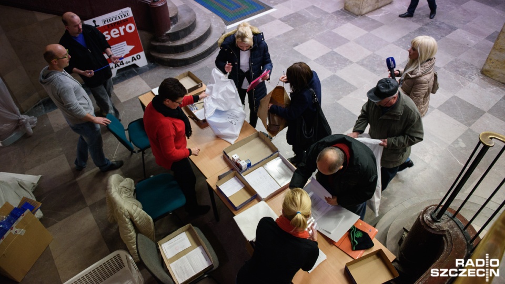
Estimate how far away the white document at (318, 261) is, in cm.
250.4
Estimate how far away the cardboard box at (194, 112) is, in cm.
380.9
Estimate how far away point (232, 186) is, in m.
3.05
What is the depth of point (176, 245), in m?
2.95
